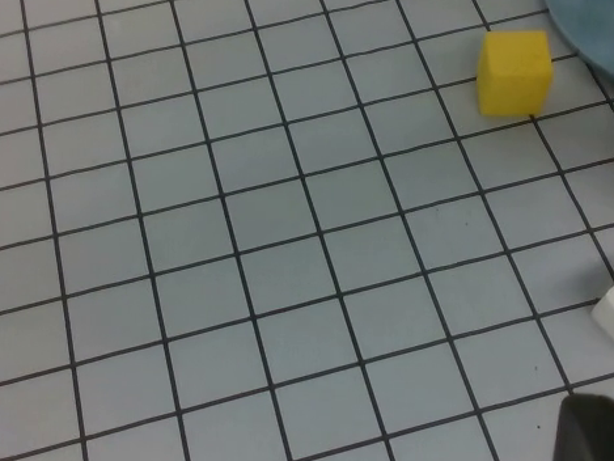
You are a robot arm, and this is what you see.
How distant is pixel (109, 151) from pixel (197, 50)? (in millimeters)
102 mm
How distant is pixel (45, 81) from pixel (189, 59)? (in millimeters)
99 mm
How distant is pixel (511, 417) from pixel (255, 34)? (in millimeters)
320 mm
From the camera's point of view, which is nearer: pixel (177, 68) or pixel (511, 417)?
Pixel (511, 417)
